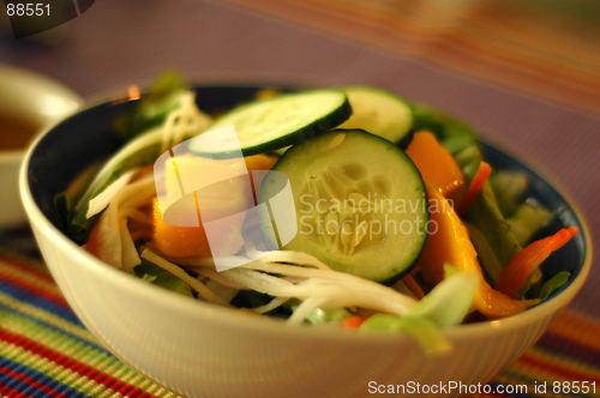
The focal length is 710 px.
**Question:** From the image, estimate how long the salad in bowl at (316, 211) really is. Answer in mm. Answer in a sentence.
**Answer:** I'd put the salad in bowl at (316, 211) at 146 millimeters.

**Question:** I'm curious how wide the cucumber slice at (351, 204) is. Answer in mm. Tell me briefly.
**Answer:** Best guess: 50 millimeters.

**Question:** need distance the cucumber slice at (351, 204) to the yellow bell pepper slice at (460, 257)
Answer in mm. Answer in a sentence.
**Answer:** They're about 35 millimeters apart.

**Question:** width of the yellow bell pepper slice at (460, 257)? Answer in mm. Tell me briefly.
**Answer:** Just about 17 millimeters.

